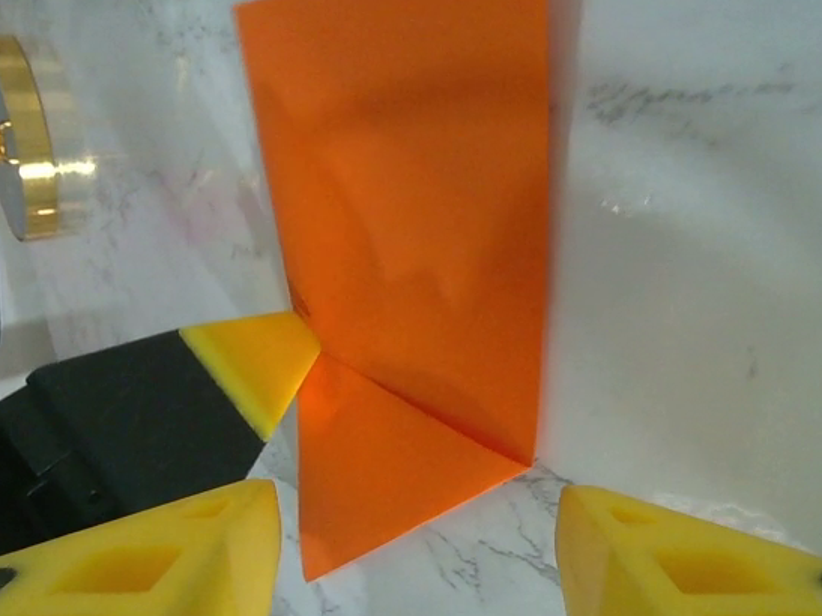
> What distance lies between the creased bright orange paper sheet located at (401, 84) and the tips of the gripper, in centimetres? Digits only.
8.6
